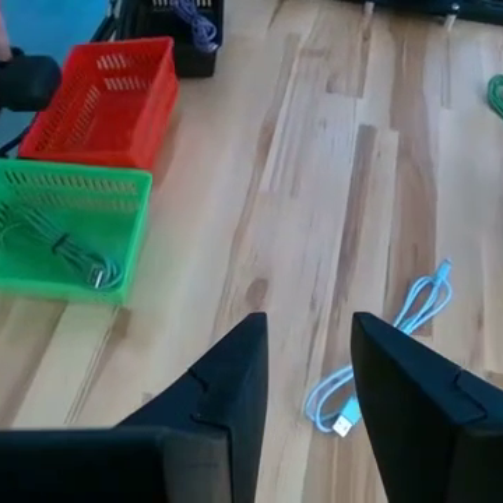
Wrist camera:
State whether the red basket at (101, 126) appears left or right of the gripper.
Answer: Left
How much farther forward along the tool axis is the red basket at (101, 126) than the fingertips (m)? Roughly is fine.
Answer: 0.40 meters
